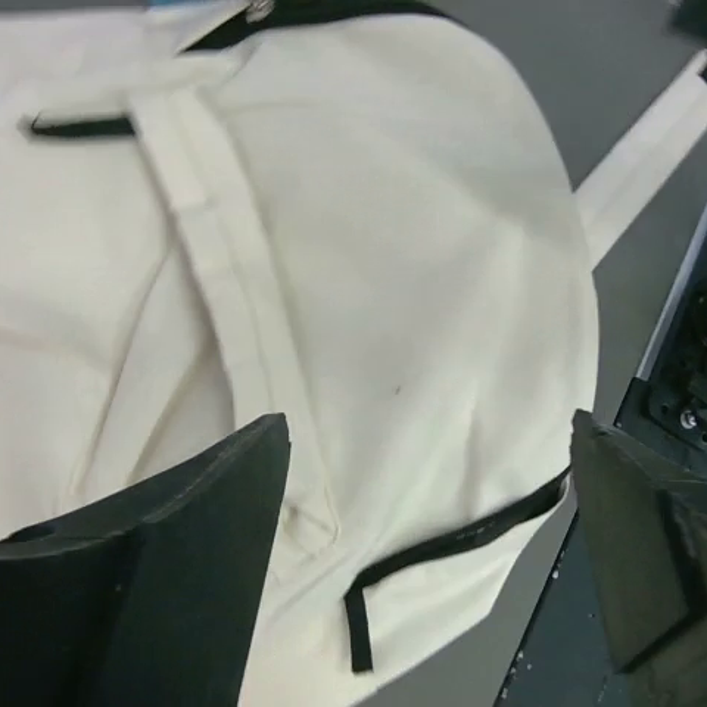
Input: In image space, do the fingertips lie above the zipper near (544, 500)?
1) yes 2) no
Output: 1
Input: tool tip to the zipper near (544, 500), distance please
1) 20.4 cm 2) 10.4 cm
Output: 1
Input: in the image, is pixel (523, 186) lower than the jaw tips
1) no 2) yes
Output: 1
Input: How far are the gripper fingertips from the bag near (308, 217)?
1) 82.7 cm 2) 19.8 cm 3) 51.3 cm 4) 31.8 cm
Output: 2
